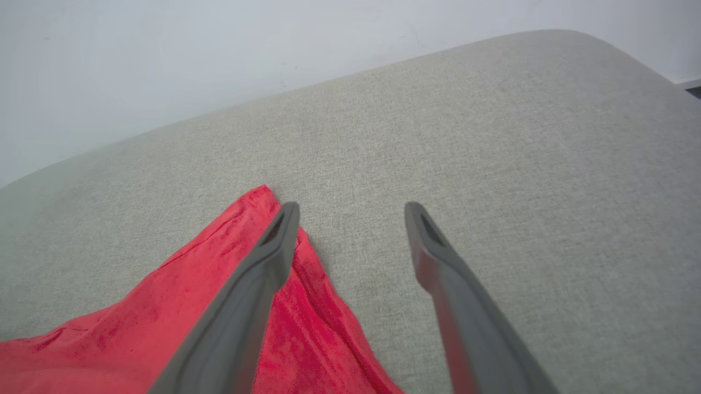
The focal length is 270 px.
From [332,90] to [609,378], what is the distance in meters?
0.36

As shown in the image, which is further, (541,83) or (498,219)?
(541,83)

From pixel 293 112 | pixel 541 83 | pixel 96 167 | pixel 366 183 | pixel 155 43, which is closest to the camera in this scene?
pixel 366 183

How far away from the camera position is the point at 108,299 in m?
0.21

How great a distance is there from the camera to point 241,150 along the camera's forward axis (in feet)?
0.99

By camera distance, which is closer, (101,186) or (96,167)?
(101,186)

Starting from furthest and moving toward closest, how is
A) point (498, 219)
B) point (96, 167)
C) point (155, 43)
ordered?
point (155, 43) → point (96, 167) → point (498, 219)

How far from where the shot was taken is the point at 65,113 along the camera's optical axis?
0.56m

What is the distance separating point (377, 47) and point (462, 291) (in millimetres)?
525

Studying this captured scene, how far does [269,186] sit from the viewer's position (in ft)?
0.81

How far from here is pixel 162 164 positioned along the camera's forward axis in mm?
327

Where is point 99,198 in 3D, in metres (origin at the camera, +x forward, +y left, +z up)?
(0.316, 0.304, -0.006)

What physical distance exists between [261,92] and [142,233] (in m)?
0.39

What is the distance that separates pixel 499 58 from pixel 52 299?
0.53 metres

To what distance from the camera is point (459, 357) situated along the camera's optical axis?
0.06 meters

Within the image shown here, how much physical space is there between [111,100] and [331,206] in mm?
628

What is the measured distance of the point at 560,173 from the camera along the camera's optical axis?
7.54 inches

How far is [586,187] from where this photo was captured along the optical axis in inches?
7.08

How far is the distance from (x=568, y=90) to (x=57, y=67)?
83.0 cm

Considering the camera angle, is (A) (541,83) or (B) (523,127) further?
(A) (541,83)

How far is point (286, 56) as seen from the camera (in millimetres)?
504

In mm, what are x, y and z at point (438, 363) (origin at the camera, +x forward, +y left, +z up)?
(143, -49, -92)

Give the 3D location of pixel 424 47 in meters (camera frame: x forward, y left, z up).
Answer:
(0.502, -0.142, 0.277)
